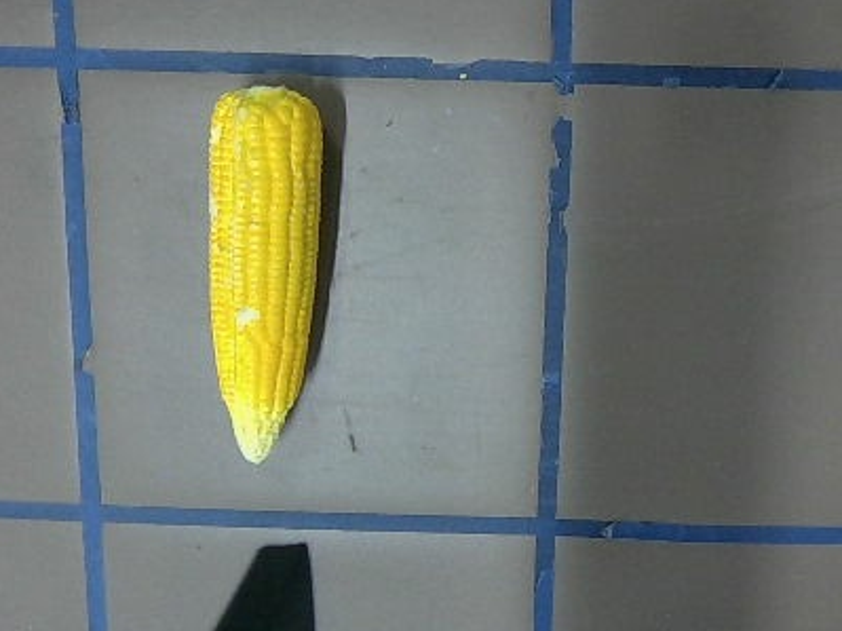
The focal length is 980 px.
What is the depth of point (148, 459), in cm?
50.9
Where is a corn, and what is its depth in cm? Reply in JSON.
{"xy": [264, 125], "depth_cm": 43.0}
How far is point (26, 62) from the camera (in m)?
0.47
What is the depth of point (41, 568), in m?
0.52
